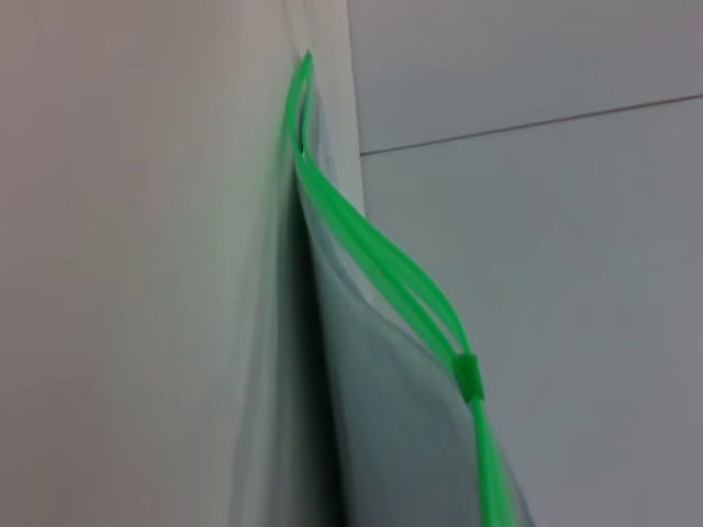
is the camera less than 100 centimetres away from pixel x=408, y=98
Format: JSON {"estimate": true}
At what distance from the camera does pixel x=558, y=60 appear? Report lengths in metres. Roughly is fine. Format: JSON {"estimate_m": 0.59}
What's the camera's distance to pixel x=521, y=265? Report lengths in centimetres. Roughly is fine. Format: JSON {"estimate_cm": 51}
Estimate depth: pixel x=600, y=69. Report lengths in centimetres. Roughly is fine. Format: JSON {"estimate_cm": 58}
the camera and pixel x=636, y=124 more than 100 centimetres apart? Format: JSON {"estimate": false}
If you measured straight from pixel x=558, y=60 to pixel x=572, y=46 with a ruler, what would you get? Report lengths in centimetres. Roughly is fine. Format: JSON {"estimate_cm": 2}
